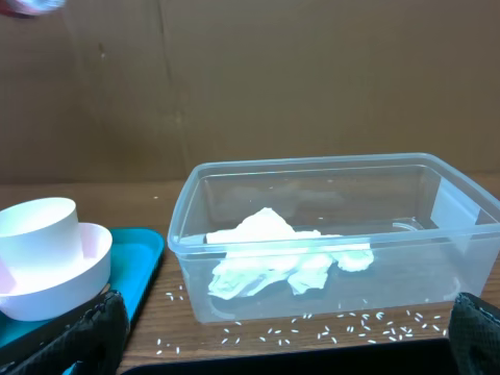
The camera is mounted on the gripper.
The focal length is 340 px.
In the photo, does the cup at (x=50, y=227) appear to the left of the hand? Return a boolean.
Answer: True
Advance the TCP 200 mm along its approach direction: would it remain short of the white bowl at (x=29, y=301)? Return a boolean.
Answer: False
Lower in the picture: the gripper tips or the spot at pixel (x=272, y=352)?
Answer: The spot at pixel (x=272, y=352).
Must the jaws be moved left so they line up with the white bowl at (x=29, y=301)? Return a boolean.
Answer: True
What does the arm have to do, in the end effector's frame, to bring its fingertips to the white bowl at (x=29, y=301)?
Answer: Left: 227 mm, down: 144 mm, forward: 153 mm.
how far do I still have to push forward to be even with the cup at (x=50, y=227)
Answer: 198 mm.
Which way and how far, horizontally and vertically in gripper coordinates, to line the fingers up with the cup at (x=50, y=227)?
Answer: Left: 224 mm, down: 96 mm.
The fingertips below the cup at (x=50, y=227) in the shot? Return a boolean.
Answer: True.
